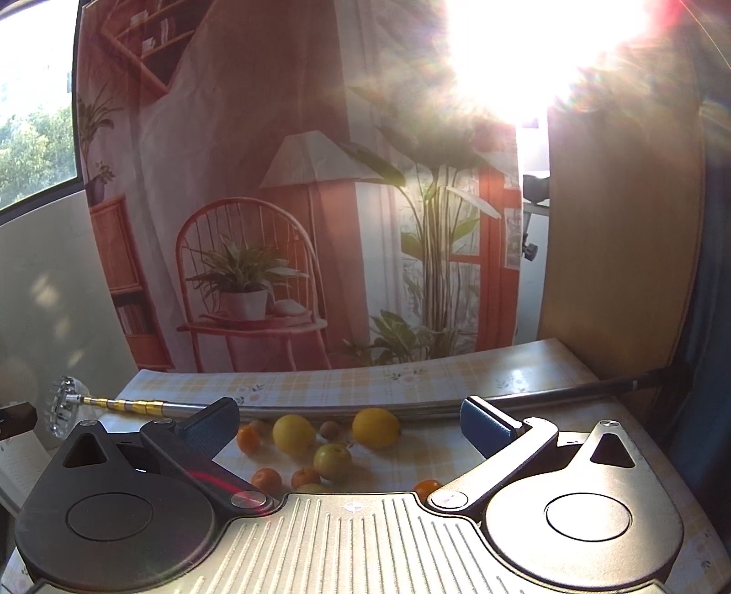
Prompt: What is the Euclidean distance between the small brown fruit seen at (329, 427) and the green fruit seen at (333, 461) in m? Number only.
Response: 0.081

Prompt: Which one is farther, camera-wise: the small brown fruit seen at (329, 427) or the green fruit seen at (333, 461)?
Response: small brown fruit

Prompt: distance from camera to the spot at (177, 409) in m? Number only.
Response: 0.521

